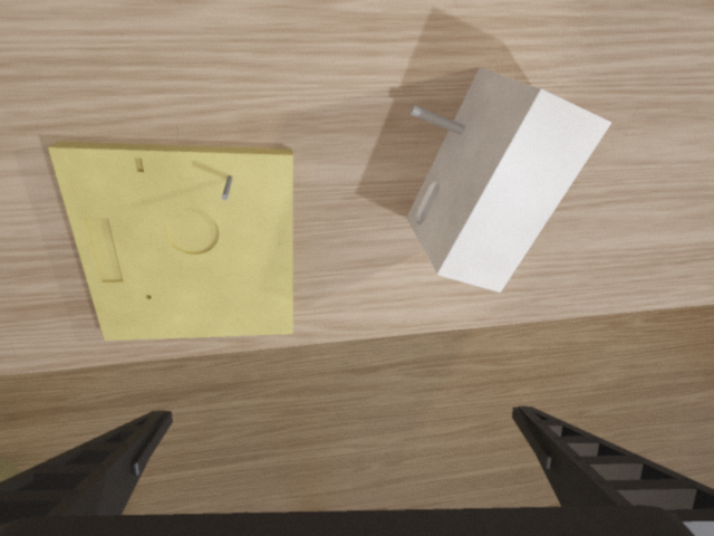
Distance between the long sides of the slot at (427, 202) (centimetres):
2.3
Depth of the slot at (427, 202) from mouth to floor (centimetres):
0.5
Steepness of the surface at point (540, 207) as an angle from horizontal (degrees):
0
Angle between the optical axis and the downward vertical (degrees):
33
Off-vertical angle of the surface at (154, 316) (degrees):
90
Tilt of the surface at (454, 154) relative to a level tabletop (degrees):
90
